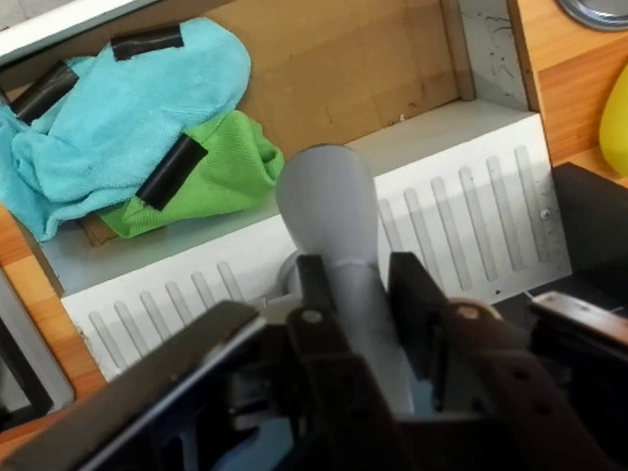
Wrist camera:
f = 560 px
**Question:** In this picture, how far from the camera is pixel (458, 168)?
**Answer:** 359 mm

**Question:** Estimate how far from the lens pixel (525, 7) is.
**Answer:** 329 mm

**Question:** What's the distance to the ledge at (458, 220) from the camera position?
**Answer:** 370 mm

